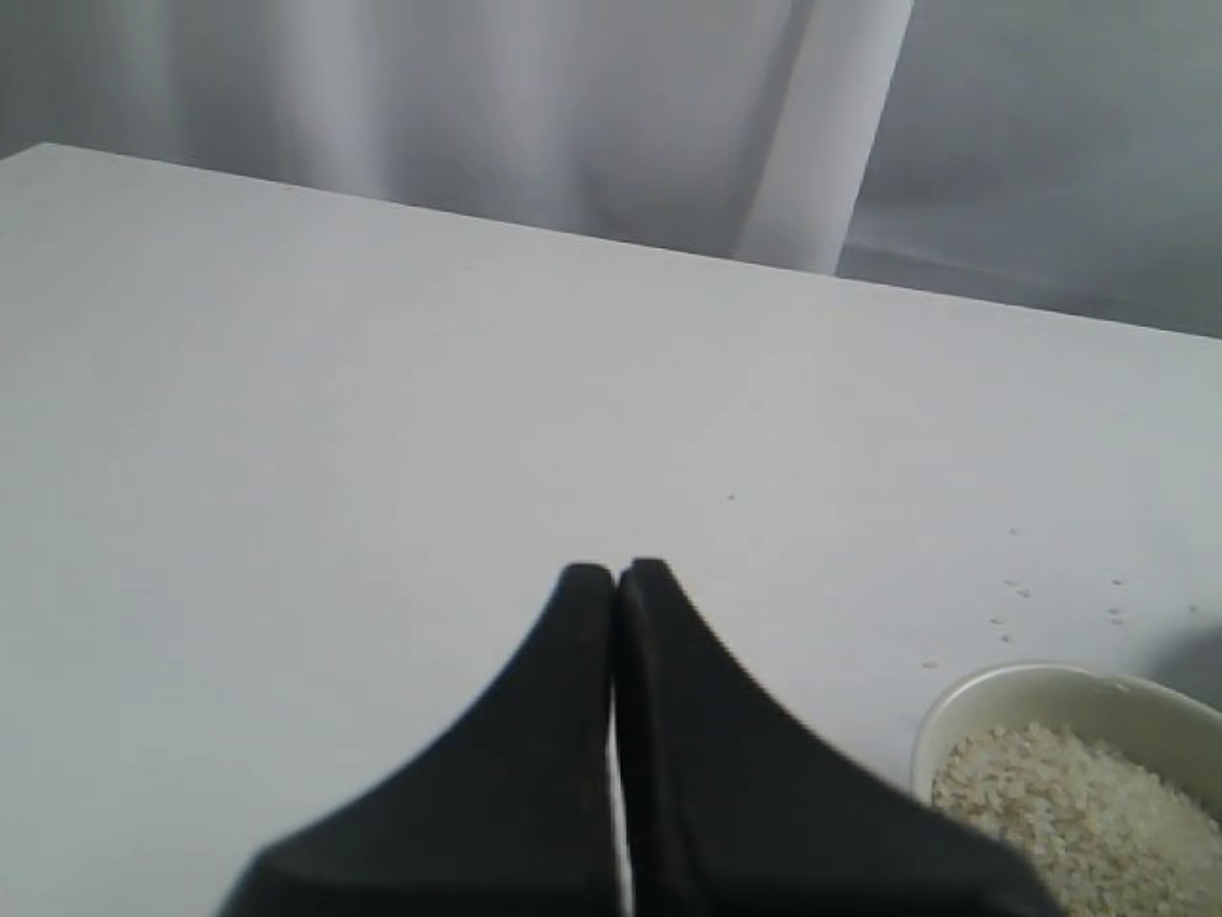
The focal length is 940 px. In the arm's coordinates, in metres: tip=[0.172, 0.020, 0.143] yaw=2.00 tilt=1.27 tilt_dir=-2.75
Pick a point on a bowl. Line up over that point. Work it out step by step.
Bowl: pixel (991, 682)
Spot straight below the gripper: below the image
Error right in the image: about 0.135 m
Error up in the image: about 0.108 m
Image right, in the arm's axes = (cos(yaw), sin(yaw)) = (cos(2.00), sin(2.00)) = (-0.416, 0.909)
Image up, in the arm's axes = (-sin(yaw), cos(yaw)) = (-0.909, -0.416)
Move = error right * image right + error up * image up = 0.135 * (-0.416, 0.909) + 0.108 * (-0.909, -0.416) = (-0.154, 0.078) m
New position = tip + move = (0.172, 0.020) + (-0.154, 0.078) = (0.018, 0.098) m
Length of the move = sqrt((-0.154)^2 + 0.078^2) = 0.173 m
Lined up to begin with (within 0.02 m)? 0.173 >= 0.02, so no
